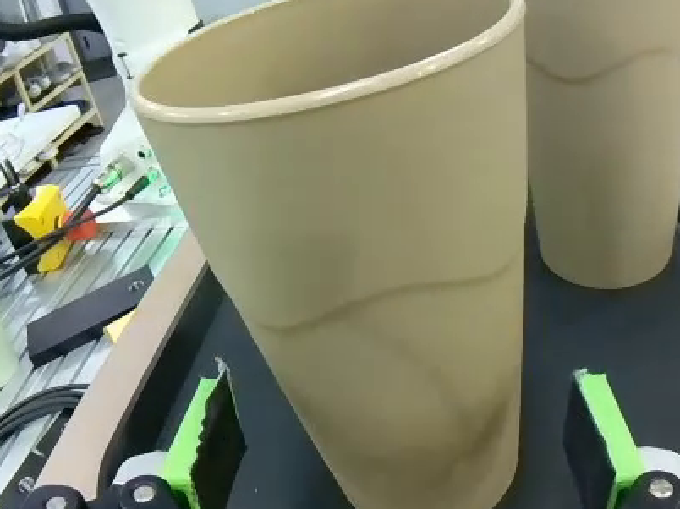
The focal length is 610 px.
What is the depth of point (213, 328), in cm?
28.9
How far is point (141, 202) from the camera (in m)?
0.685
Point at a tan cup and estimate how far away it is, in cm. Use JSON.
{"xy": [337, 131], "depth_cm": 9.4}
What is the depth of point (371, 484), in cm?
16.7
